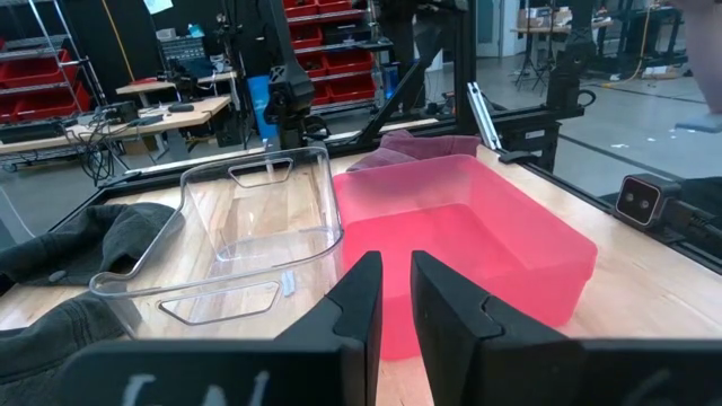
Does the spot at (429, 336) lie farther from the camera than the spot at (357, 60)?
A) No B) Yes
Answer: A) No
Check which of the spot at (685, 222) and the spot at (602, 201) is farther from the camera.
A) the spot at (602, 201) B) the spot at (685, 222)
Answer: A) the spot at (602, 201)
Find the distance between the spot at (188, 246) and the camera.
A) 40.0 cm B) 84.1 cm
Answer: A) 40.0 cm
